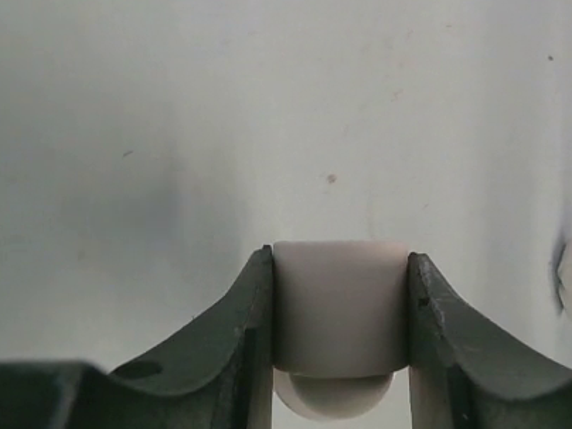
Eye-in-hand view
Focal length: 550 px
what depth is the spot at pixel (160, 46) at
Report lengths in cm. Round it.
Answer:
~17 centimetres.
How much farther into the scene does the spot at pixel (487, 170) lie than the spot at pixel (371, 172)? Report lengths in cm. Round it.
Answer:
~8 centimetres.
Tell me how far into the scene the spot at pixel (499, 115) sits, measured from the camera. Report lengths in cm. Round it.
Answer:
~33 centimetres.
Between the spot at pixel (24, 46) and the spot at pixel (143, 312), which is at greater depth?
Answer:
The spot at pixel (143, 312).
